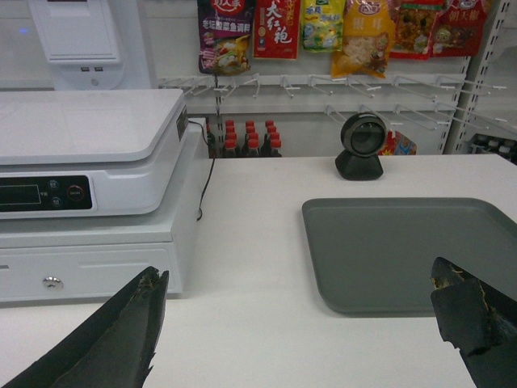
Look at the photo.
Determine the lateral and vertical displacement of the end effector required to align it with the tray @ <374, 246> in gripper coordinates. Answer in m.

Shift 0.155m to the right and 0.245m down.

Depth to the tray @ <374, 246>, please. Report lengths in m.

That's 0.496m.

